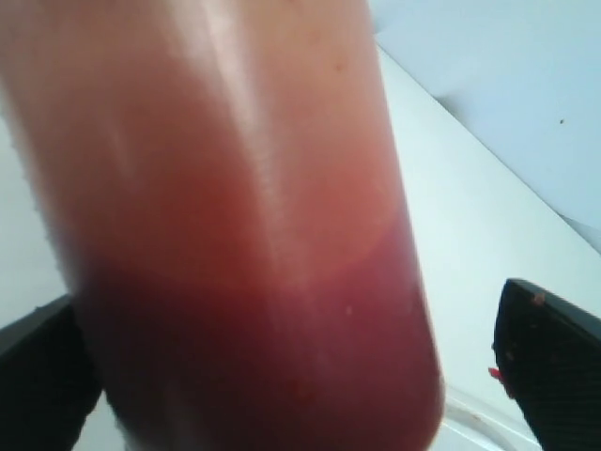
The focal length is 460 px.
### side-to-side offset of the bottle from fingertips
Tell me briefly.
From here, 0.6 inches to the left.

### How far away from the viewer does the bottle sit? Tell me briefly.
I'd say 2.6 inches.

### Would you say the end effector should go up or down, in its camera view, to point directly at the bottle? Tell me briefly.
Head up to aim at the bottle.

